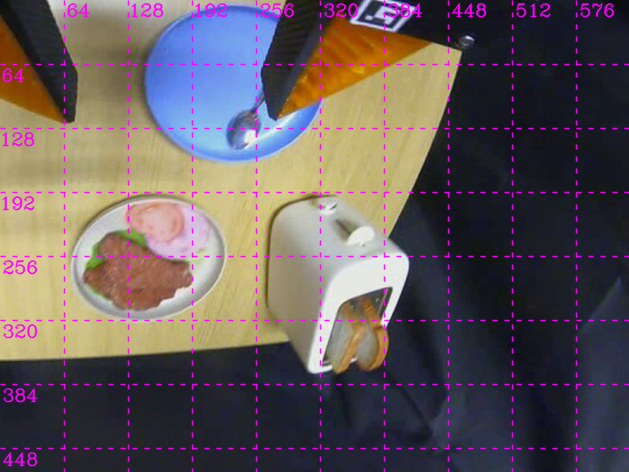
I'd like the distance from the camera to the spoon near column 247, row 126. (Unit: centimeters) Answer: 41.5
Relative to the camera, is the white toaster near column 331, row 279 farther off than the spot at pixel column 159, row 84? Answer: yes
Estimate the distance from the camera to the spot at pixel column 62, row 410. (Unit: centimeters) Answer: 47.9
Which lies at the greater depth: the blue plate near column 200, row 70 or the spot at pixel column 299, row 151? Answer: spot at pixel column 299, row 151
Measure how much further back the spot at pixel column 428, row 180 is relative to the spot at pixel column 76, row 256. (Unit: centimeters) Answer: 64.2
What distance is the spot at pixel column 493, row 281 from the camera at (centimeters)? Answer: 88.8
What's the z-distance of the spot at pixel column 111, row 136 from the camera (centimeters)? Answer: 35.6
